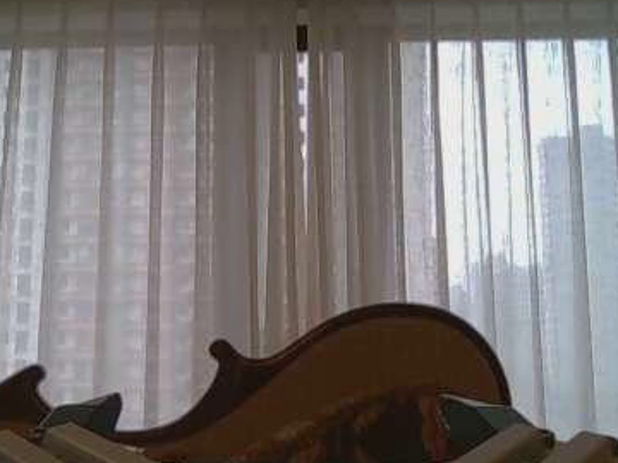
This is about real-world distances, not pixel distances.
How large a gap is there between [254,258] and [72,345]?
0.780 metres

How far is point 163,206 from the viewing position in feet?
8.567

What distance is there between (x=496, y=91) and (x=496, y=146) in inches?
8.96

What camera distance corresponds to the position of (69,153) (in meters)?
2.630

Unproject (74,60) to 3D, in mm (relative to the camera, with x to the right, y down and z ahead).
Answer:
(-960, -701, 2693)

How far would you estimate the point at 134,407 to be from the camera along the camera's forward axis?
2.420 meters

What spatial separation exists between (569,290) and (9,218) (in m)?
2.188

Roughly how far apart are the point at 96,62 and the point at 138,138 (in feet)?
1.208

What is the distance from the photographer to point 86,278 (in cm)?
255.2

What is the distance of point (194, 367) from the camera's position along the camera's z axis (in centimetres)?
251.5

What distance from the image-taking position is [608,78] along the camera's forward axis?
2.783 meters

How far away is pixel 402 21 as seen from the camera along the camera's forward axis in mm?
2804

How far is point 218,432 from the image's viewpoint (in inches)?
73.04

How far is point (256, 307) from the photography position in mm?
2568

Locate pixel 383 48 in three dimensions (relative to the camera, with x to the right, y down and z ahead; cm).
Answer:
(29.7, -74.1, 278.3)

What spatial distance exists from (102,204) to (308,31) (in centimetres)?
109.5

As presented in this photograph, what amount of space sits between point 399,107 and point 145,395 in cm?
150.8

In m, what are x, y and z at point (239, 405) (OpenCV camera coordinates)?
(-0.201, 0.499, 1.901)
